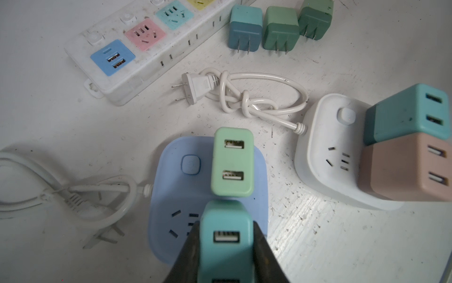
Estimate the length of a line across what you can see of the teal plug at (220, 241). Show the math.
Real span ≈ 2.5 cm
Edges: (199, 241), (253, 241)
Span in the image = 253 - 199 = 54 px
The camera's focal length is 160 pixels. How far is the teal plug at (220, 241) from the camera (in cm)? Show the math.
Depth = focal length · real span / span in the image = 160 · 2.5 / 54 = 7.4 cm
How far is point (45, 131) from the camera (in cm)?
16.9
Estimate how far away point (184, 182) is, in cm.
13.0
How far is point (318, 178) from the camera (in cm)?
14.4
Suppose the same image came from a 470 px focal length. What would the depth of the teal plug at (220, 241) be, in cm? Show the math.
Depth = focal length · real span / span in the image = 470 · 2.5 / 54 = 21.8 cm
